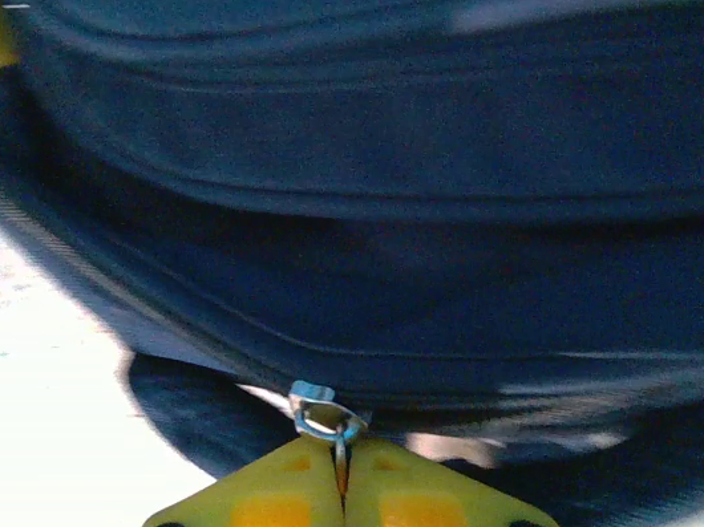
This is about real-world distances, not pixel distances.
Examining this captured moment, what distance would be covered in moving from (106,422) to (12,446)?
0.150ft

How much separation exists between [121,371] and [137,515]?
5.3 centimetres

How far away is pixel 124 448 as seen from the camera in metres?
0.19

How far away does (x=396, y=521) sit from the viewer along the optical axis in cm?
6.9

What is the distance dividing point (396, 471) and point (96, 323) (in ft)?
0.52

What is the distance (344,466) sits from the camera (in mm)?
80

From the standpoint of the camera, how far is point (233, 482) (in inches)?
2.84

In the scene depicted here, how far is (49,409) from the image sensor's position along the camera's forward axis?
0.20 metres

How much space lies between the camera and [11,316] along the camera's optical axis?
8.10 inches

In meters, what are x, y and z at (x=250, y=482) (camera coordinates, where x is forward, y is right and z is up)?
(0.072, -0.014, -0.031)

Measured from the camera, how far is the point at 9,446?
20.0 centimetres

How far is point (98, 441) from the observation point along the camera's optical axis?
7.50 inches

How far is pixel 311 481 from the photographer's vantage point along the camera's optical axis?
0.07 m

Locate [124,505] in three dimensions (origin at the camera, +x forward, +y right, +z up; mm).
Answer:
(186, -84, -89)

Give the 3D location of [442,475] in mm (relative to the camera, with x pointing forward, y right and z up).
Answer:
(74, 13, -30)
